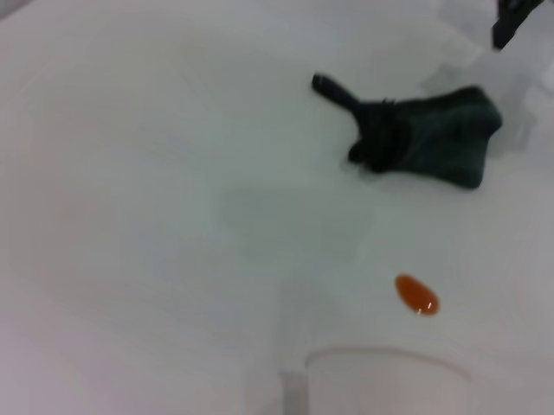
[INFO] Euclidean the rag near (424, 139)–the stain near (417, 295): 11.4 centimeters.
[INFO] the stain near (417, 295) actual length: 3.1 centimeters.
